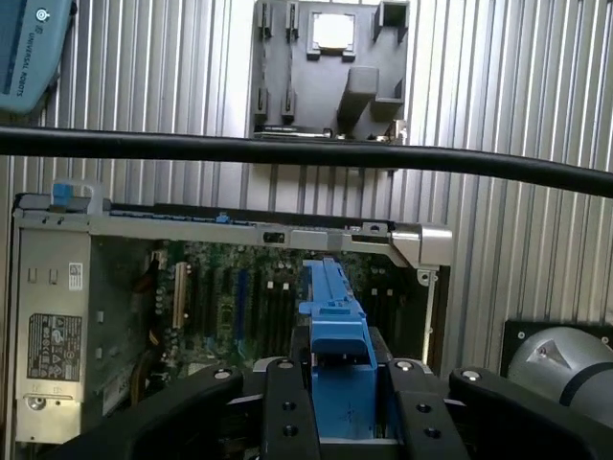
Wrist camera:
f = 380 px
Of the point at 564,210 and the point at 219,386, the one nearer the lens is the point at 219,386.
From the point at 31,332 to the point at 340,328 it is 14.5 inches.
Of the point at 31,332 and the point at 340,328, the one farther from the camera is the point at 31,332.
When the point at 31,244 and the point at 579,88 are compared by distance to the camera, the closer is the point at 31,244.
